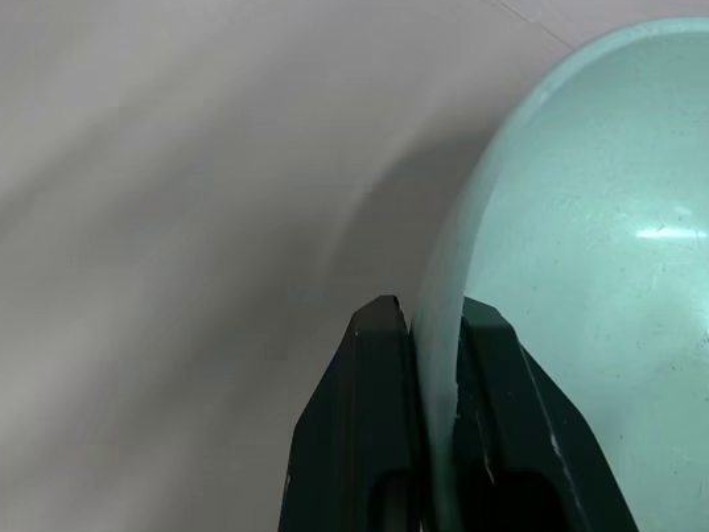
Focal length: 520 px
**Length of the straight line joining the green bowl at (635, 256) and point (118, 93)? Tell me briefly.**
Around 14.1 centimeters, point to point.

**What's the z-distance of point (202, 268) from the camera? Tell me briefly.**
Close to 12.8 centimeters.

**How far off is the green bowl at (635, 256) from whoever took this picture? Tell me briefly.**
Maybe 13.0 centimeters.

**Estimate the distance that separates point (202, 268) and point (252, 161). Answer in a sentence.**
They're about 3.3 centimeters apart.

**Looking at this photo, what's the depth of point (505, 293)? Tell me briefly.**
About 11.7 centimeters from the camera.

